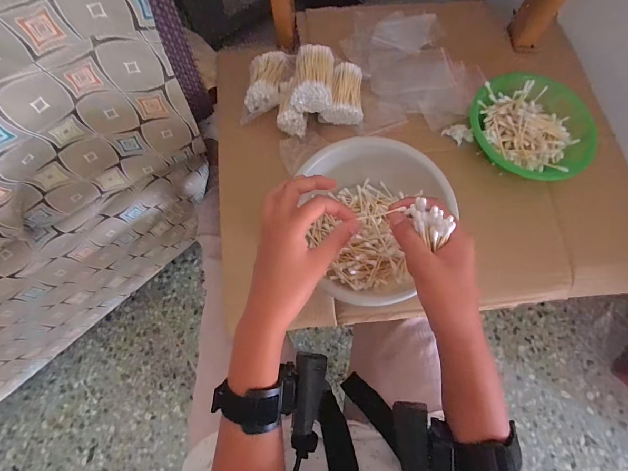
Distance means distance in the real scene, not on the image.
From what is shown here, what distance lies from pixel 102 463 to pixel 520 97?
43.30 inches

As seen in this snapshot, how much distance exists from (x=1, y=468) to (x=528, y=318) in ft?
4.314

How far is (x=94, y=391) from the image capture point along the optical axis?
794 millimetres

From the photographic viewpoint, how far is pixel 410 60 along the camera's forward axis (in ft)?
1.586

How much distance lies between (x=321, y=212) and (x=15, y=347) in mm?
731

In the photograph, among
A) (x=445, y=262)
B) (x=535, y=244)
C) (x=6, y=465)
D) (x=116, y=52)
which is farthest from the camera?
(x=6, y=465)

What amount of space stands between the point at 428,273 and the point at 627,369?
0.854m

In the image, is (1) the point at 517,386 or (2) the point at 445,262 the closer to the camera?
(2) the point at 445,262

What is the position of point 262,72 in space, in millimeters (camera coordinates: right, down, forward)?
(-73, -230, 449)

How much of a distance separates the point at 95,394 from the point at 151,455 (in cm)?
20.7

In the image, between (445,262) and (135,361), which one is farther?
(135,361)

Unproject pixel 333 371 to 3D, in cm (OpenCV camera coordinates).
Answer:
(4.9, 33.6, 78.3)

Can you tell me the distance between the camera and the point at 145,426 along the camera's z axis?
30.16 inches

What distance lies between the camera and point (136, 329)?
829mm

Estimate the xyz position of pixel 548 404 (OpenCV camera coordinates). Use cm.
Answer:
(55.2, 39.7, 74.8)

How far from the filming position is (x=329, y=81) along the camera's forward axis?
1.333ft

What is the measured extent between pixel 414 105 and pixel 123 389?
2.977ft

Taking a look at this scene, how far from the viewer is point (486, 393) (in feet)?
0.829

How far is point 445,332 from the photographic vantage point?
0.269 metres

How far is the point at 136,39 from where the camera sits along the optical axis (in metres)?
0.337

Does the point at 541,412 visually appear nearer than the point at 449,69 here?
No

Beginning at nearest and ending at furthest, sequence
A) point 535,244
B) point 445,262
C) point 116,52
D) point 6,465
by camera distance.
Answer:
point 445,262 < point 116,52 < point 535,244 < point 6,465

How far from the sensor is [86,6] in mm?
301
